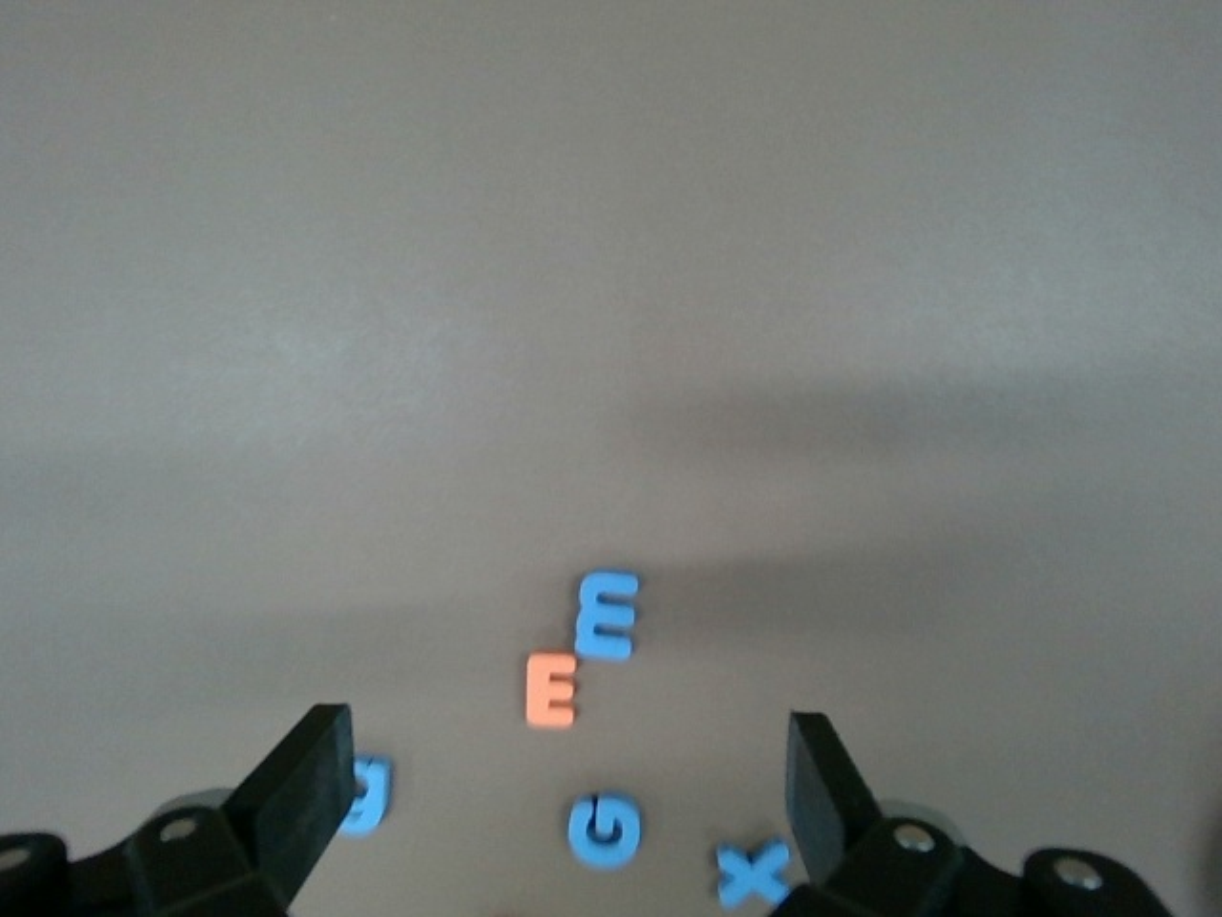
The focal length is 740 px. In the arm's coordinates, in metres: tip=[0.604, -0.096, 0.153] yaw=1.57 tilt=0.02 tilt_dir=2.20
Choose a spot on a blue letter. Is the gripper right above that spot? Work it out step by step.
Blue letter: pixel (596, 612)
Going straight down, the gripper lands at: (588, 584)
Offset right in the picture ≈ 0.004 m
Offset up in the picture ≈ -0.013 m
Picture right, in the arm's axes = (cos(yaw), sin(yaw)) = (cos(1.57), sin(1.57)) = (0.001, 1.000)
Picture up, in the arm's axes = (-sin(yaw), cos(yaw)) = (-1.000, 0.001)
Move = offset right × picture right + offset up × picture up = 0.004 × (0.001, 1.000) + (-0.013) × (-1.000, 0.001) = (0.013, 0.004) m
Goal = tip + move = (0.604, -0.096) + (0.013, 0.004) = (0.617, -0.092) m
Length of the move = √(0.013² + 0.004²) = 0.014 m
Lined up (within 0.02 m)? 0.014 < 0.02, so yes
